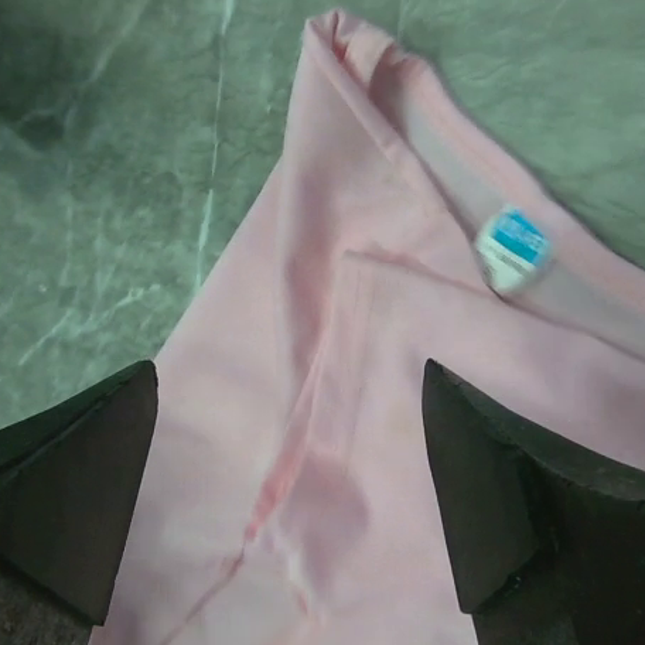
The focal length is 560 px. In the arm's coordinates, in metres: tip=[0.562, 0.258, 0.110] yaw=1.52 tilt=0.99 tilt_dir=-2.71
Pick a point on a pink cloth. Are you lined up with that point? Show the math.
Pink cloth: at (287, 521)
Where the gripper would land if lowered vertically: (421, 344)
Offset right in the picture ≈ -0.069 m
Offset up in the picture ≈ -0.090 m
Picture right, in the arm's axes = (cos(yaw), sin(yaw)) = (cos(1.52), sin(1.52)) = (0.051, 0.999)
Picture up, in the arm's axes = (-sin(yaw), cos(yaw)) = (-0.999, 0.051)
Move = offset right · picture right + offset up · picture up = -0.069 · (0.051, 0.999) + (-0.090) · (-0.999, 0.051) = (0.086, -0.074) m
New position = tip + move = (0.562, 0.258) + (0.086, -0.074) = (0.648, 0.184) m
Distance to move = √(0.086² + (-0.074)²) = 0.113 m
Lined up (within 0.02 m)? 0.113 ≥ 0.02, so no
